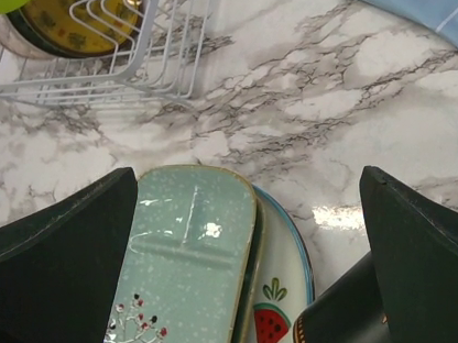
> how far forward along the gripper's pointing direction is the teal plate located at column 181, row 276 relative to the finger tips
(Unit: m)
0.050 metres
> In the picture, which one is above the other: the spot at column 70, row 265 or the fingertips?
The fingertips
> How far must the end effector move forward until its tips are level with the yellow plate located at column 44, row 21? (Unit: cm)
32.7 centimetres
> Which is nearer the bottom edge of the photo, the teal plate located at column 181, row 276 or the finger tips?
The teal plate located at column 181, row 276
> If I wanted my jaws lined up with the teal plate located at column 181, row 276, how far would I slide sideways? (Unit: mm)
Left 61 millimetres
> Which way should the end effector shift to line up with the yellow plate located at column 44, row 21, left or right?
Left
